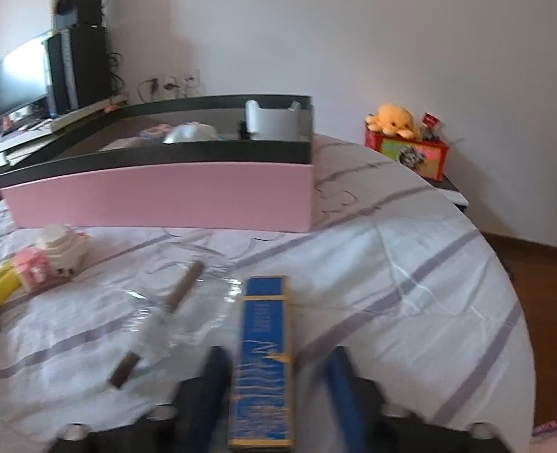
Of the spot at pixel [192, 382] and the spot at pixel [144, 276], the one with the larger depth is the spot at pixel [144, 276].
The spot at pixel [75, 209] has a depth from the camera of 20.0 cm.
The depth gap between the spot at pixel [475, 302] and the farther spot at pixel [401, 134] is 91.1 cm.
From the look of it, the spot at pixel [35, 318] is 12.5 cm from the camera.
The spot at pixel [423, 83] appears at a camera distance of 112.0 cm.
